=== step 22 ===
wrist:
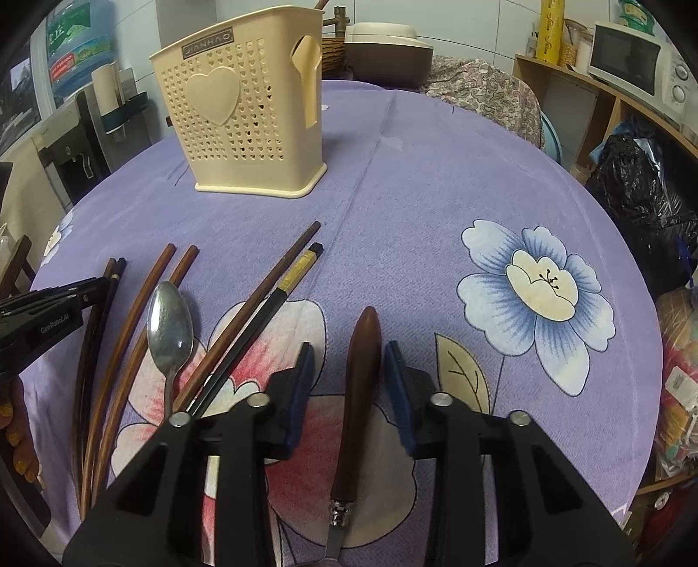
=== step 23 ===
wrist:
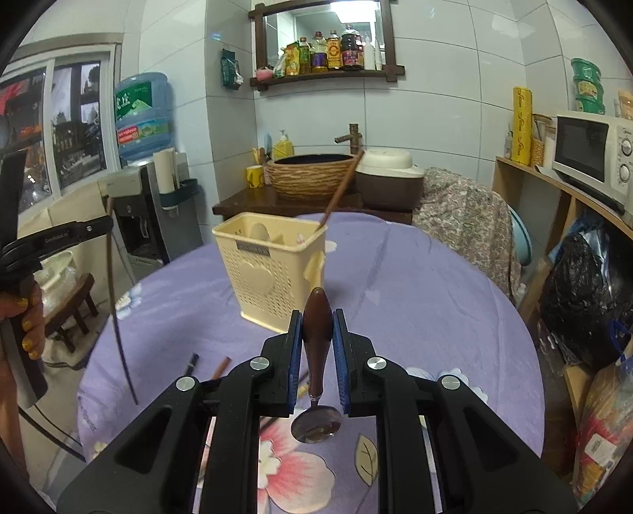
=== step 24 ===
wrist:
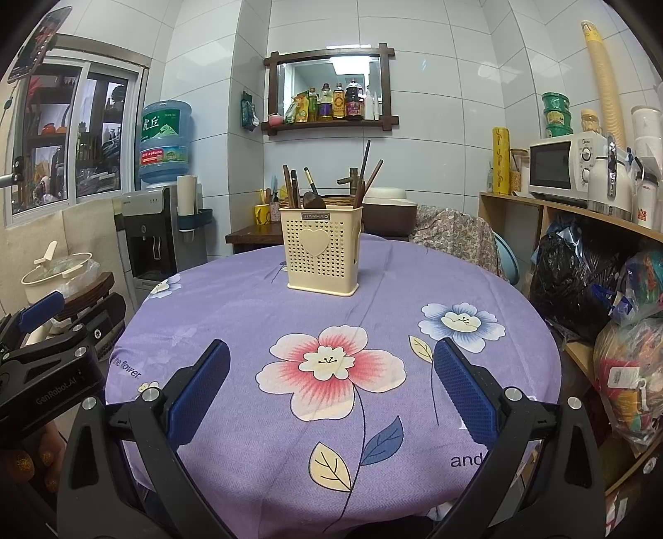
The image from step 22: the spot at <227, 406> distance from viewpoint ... 4.4in
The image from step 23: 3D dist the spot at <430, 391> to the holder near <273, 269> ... 9.0in
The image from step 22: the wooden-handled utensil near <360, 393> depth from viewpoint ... 4.4in
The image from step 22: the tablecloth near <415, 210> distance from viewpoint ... 7.8in
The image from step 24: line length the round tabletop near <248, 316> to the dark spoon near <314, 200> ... 8.6in
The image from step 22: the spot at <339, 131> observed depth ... 11.8in
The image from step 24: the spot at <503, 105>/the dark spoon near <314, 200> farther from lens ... the spot at <503, 105>
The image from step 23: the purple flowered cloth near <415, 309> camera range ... 14.3in
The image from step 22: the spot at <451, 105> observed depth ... 15.5in
